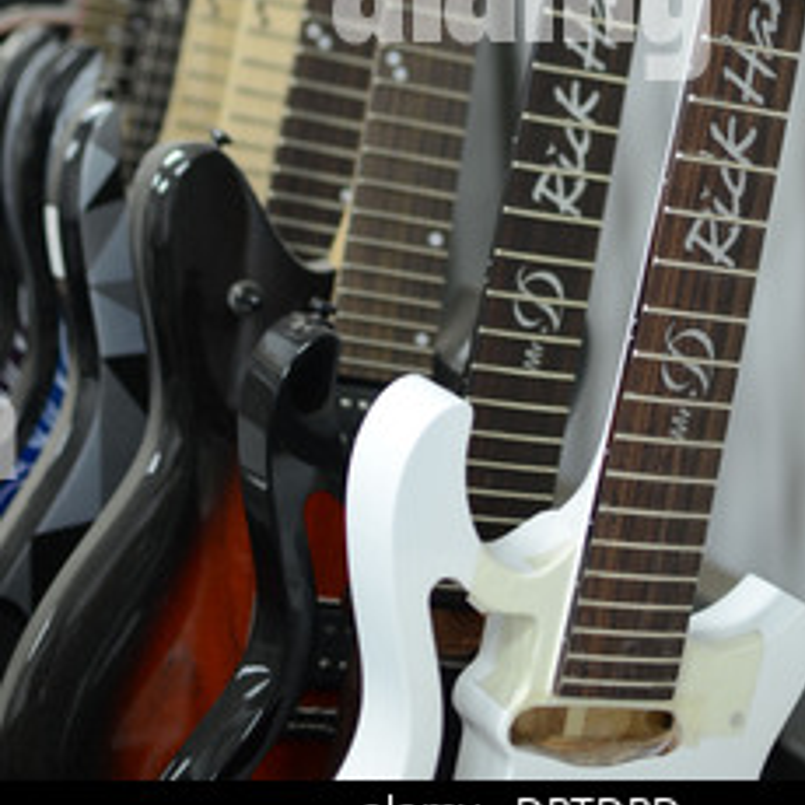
**Question:** Find the depth of the black guitar body near [281, 551]. Report lengths in metres. Number only.
**Answer:** 1.60

**Question:** How far does the guitar body near [526, 631] lie from the point of view of this shot? Report lengths in metres. Number only.
**Answer:** 1.53

**Question:** How far does the fretboard near [715, 204] lie from the point of view of this shot? Report lengths in metres. Number only.
**Answer:** 1.53

**Question:** Measure the straight-line distance from the black guitar body near [281, 551] to the guitar body near [526, 631]. Report lengths in metres. Number only.
**Answer:** 0.13

**Question:** how far apart pixel [484, 572] and the fretboard near [715, 204]
Report lengths in metres. Number only.
**Answer:** 0.18

**Question:** Is pixel [561, 621] in excess of 2 meters from the lens? True or false?
**Answer:** False.

**Question:** which of pixel [22, 113] and pixel [484, 572] does the camera see from farther away
**Answer:** pixel [22, 113]

